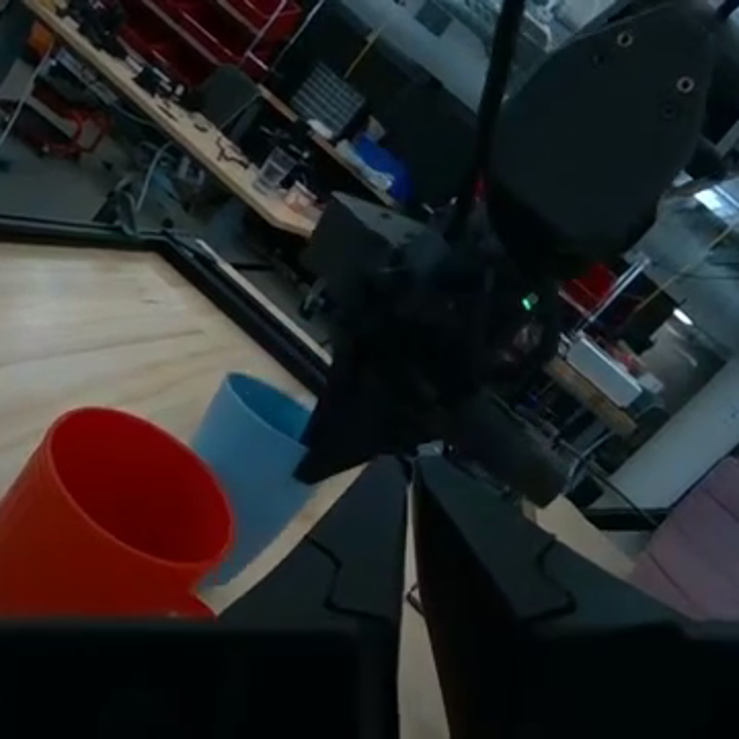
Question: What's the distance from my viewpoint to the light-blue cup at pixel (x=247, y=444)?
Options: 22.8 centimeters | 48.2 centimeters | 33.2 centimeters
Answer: 33.2 centimeters

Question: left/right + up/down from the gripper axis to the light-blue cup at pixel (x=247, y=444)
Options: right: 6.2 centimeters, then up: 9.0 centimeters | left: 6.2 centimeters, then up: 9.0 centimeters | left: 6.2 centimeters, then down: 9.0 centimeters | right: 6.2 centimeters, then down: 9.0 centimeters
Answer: left: 6.2 centimeters, then down: 9.0 centimeters

